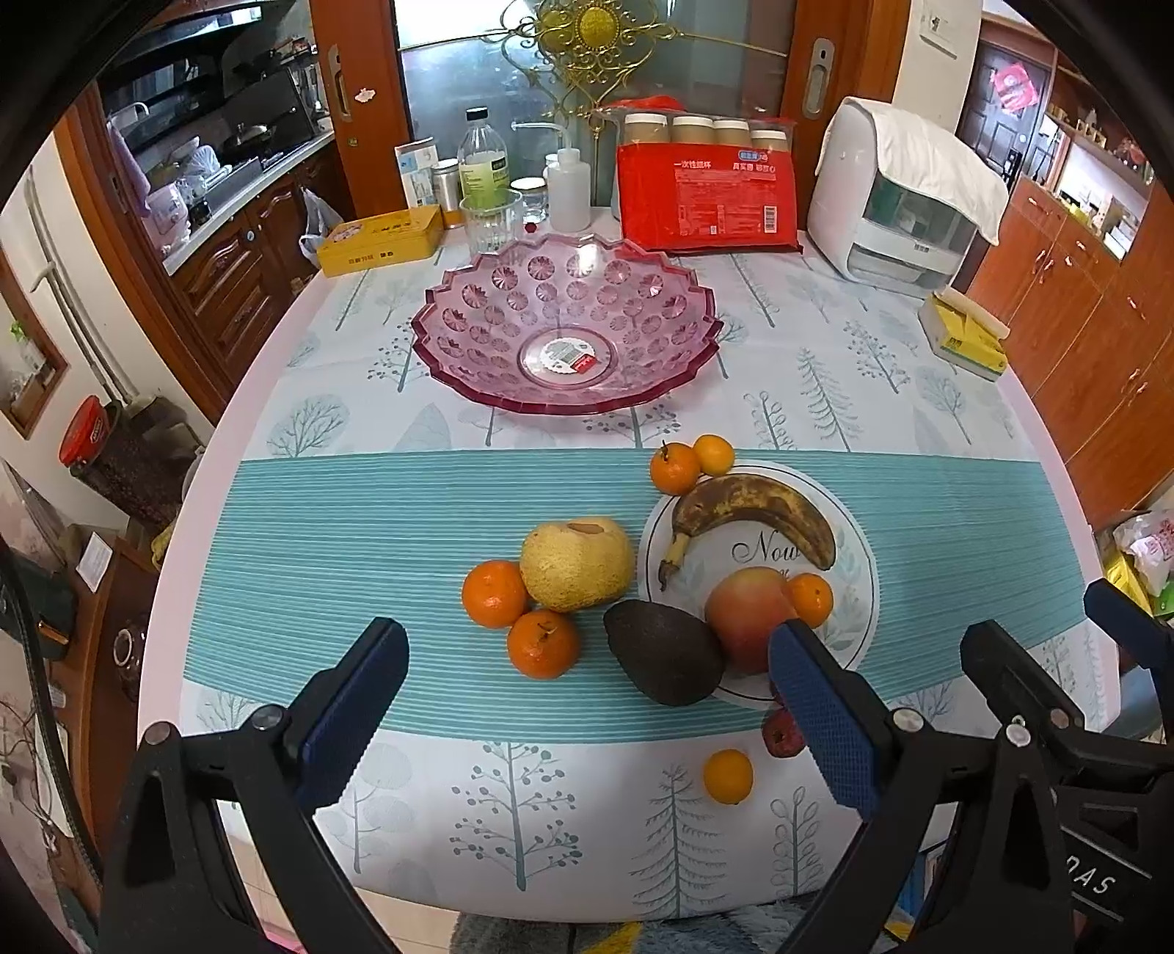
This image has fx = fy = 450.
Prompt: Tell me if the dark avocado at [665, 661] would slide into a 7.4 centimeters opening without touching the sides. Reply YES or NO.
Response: YES

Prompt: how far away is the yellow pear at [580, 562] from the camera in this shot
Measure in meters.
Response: 0.256 meters.

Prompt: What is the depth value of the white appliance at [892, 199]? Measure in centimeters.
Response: Depth: 40.8 centimeters.

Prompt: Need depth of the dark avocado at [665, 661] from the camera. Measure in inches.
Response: The dark avocado at [665, 661] sits about 9.5 inches away.

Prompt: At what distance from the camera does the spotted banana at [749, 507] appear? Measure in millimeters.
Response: Approximately 324 millimeters.

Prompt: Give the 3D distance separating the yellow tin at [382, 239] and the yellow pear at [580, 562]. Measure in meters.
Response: ~0.558 meters

